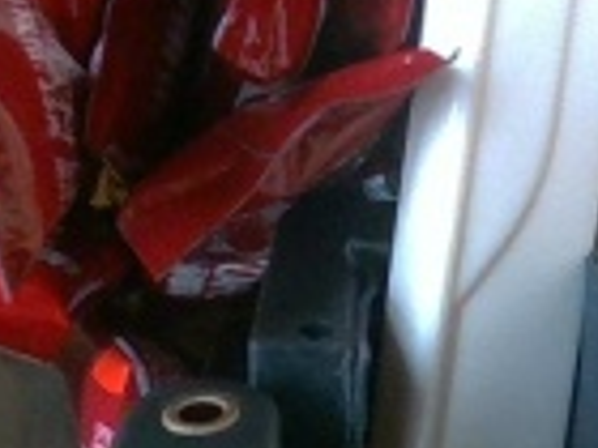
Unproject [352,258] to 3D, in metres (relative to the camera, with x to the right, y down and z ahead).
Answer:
(0.005, 0.003, 0.091)

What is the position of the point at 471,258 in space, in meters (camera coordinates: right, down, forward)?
(0.016, 0.003, 0.084)

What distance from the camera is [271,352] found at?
3.06 inches

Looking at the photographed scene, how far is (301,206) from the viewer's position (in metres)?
0.10

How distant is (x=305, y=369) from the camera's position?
0.08 m

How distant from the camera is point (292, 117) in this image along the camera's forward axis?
8.9 cm

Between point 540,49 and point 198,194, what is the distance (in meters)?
0.04

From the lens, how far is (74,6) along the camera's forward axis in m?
0.09

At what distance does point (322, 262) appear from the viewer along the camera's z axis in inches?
3.53

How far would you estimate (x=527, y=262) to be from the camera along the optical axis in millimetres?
85

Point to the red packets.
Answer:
(108, 10)

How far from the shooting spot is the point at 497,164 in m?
0.08

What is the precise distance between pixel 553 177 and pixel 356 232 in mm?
21
